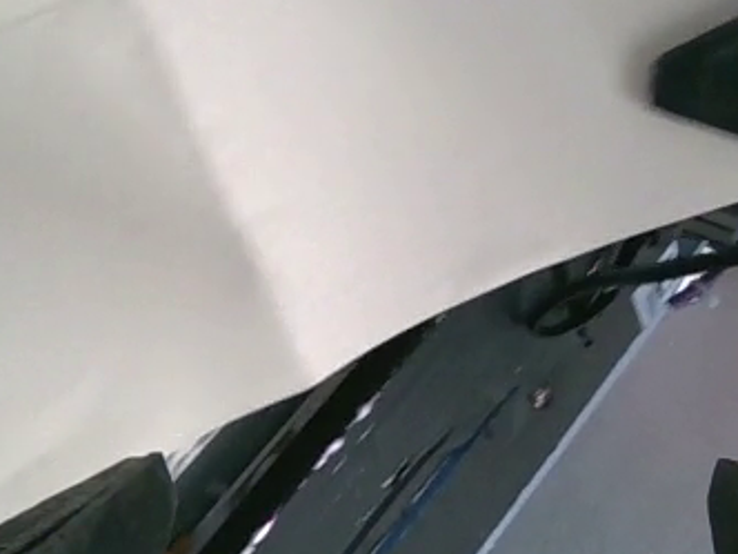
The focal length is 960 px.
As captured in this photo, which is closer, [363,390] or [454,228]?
[454,228]

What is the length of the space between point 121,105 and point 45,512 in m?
0.115

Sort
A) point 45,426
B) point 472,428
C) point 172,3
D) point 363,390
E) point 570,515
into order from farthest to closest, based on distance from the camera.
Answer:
1. point 570,515
2. point 472,428
3. point 363,390
4. point 45,426
5. point 172,3

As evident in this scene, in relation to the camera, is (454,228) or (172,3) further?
(454,228)

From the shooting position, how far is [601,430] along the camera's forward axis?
1.443ft

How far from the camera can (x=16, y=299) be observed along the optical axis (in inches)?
8.33

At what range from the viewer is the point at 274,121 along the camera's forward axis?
21.7cm

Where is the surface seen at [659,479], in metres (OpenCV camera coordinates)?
(0.162, 0.113, 0.516)

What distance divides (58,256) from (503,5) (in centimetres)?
11.0

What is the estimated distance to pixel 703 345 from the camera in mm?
494

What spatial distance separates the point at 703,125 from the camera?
21.2 cm

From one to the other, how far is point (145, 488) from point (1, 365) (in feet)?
0.301

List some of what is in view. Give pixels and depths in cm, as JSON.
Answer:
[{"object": "letter", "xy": [56, 147], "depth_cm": 20.6}]

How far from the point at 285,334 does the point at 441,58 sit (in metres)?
0.075

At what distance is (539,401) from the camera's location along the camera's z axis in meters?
0.375

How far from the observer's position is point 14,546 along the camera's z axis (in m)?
0.104

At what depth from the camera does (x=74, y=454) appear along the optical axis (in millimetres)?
233

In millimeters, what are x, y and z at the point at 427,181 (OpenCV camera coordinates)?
(14, -22, 223)
